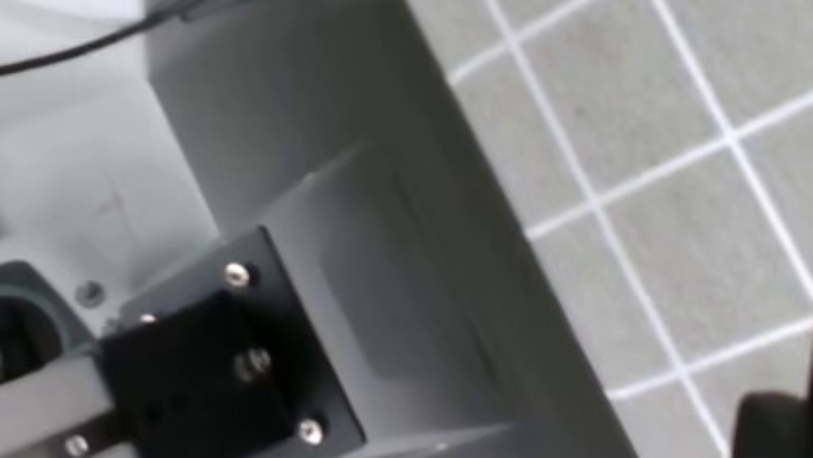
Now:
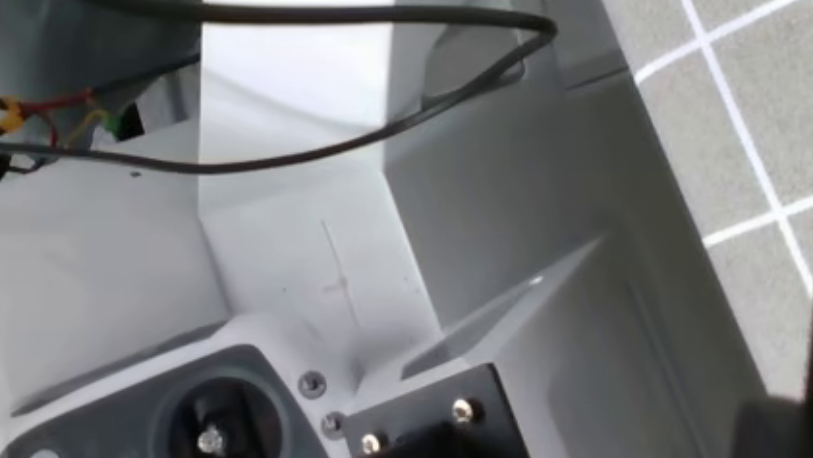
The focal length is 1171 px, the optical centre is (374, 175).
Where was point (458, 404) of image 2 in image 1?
[232, 269]
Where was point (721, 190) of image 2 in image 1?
[459, 25]
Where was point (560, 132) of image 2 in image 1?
[323, 36]
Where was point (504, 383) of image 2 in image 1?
[277, 244]
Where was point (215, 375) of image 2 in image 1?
out of view
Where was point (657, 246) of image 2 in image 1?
[424, 140]
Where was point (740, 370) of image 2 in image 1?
[508, 249]
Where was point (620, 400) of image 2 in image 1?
[396, 275]
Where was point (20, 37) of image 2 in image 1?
out of view
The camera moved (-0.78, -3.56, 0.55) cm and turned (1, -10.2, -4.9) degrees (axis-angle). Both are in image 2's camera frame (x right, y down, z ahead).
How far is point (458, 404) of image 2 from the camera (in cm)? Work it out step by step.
In image 1: (232, 269)
Lens distortion: small
With the camera's turn undone = (232, 269) rotated by (-1, 10.2, 4.9) degrees = (433, 285)
Disparity in y = 285 - 404 = -119 px
Pixels from centre = 285 - 175 = 110 px
Depth = (focal length * move down - pixels from centre * move ahead) / disparity = (1171 * (-3.56) - 110 * 0.55) / (-119) = (-4168.76 - 60.5) / (-119) = -4229.26 / (-119) = 35.5 cm
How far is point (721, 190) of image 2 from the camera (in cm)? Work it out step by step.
In image 1: (459, 25)
Lens distortion: small
With the camera's turn undone = (459, 25) rotated by (-1, 10.2, 4.9) degrees = (685, 59)
Disparity in y = 59 - 190 = -131 px
Pixels from centre = 59 - 175 = -116 px
Depth = (focal length * move down - pixels from centre * move ahead) / disparity = (1171 * (-3.56) - (-116) * 0.55) / (-131) = (-4168.76 - (-63.8)) / (-131) = -4104.96 / (-131) = 31.3 cm
